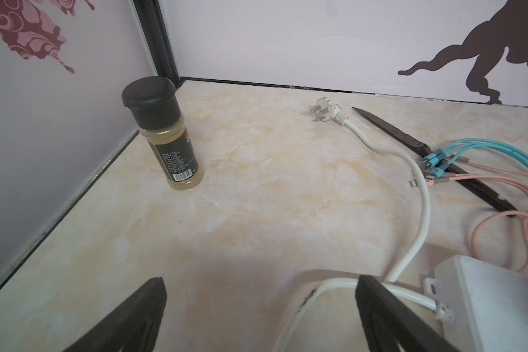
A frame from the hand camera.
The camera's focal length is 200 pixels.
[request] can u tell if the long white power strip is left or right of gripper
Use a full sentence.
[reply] From the hand's current position, the long white power strip is to the right.
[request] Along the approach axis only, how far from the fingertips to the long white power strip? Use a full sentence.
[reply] The forward offset of the long white power strip from the gripper's fingertips along the gripper's pointing direction is 2.1 cm.
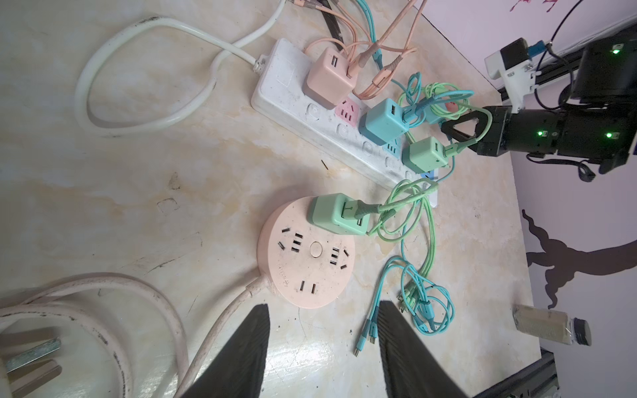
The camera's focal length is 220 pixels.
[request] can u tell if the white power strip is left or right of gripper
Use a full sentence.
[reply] From the hand's current position, the white power strip is to the left.
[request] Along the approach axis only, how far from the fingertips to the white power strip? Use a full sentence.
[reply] The forward offset of the white power strip from the gripper's fingertips along the gripper's pointing direction is 17.6 cm.
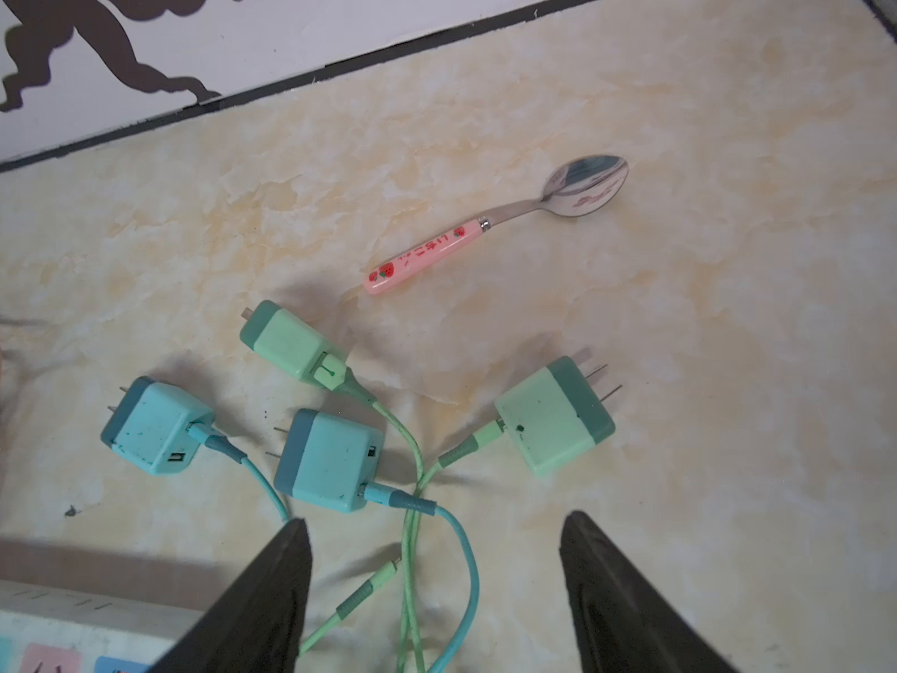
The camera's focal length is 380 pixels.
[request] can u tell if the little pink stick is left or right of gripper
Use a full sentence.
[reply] From the hand's current position, the little pink stick is to the left.
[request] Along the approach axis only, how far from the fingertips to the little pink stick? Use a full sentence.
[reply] The forward offset of the little pink stick from the gripper's fingertips along the gripper's pointing direction is 16.4 cm.
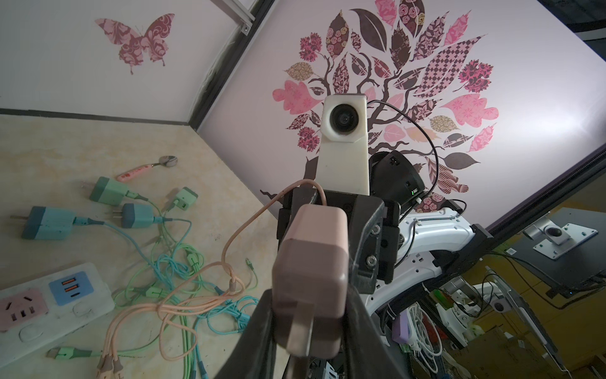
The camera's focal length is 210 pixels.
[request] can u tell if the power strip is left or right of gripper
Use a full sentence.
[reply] From the hand's current position, the power strip is to the left.
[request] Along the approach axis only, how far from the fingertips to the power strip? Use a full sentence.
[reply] The forward offset of the power strip from the gripper's fingertips along the gripper's pointing direction is 10.6 cm.
